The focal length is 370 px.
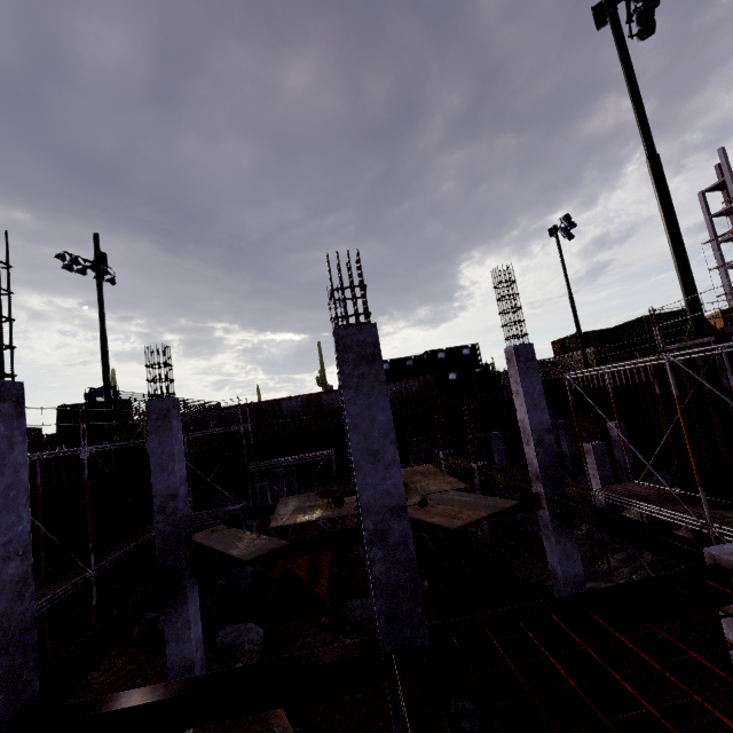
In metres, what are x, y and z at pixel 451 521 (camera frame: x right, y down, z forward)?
(2.07, 3.77, 8.91)

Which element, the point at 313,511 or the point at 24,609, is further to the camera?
the point at 313,511

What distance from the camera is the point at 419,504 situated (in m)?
10.4

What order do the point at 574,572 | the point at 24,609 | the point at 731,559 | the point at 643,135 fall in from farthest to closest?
1. the point at 643,135
2. the point at 574,572
3. the point at 731,559
4. the point at 24,609

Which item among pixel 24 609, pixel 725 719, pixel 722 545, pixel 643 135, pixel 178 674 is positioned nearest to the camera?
pixel 725 719

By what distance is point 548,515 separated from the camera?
9836mm

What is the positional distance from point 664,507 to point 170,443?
43.0 feet

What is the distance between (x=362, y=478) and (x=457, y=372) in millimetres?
34602

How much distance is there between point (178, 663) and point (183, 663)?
13 centimetres

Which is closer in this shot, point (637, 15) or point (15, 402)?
point (15, 402)

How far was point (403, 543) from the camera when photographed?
466 cm

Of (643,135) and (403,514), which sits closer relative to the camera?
(403,514)

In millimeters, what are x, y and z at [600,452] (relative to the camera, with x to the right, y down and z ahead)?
(9731, 3593, 15227)

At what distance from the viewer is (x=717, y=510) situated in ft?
29.7

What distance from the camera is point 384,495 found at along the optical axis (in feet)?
15.5

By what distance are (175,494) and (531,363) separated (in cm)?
1007

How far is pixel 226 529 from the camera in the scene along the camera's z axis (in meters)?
11.6

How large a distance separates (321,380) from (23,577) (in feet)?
140

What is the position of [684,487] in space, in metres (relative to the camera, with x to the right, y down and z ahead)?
(9.24, 3.51, 10.66)

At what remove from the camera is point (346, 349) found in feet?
16.2

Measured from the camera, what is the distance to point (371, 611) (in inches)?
529

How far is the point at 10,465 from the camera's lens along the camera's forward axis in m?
4.78

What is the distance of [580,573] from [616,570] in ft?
12.5
